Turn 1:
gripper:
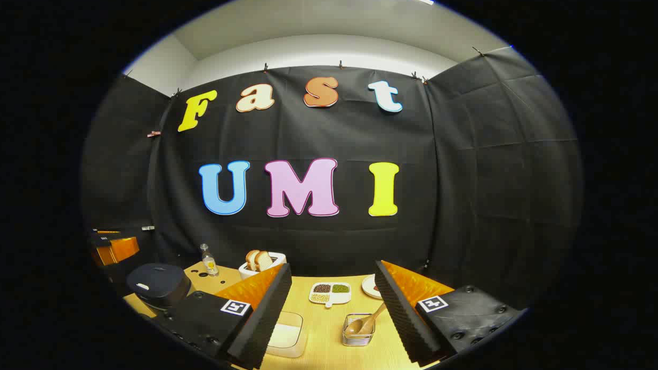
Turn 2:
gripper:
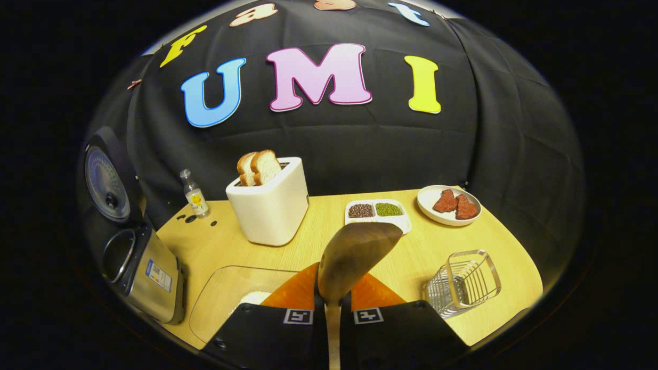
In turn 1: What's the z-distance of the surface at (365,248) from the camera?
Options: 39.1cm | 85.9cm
85.9cm
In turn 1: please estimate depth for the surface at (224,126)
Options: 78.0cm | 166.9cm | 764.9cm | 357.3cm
78.0cm
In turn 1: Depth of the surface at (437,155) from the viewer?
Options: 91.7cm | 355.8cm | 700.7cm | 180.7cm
91.7cm
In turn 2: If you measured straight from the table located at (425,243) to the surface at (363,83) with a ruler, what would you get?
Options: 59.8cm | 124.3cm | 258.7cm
59.8cm
